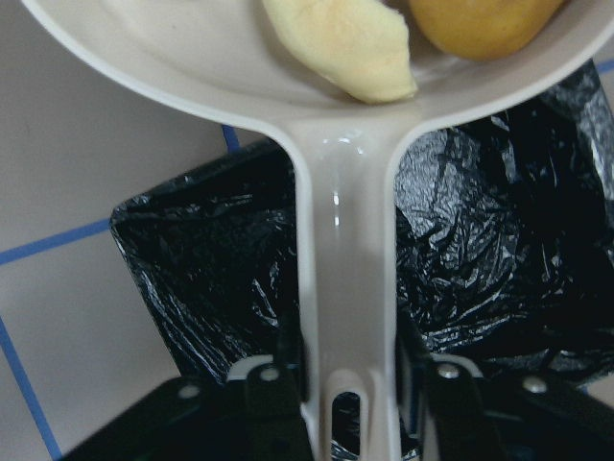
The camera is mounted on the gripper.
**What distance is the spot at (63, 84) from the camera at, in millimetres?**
That's 367 mm.

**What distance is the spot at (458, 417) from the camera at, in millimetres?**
That's 91 mm.

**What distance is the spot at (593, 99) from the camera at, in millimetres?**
That's 287 mm.

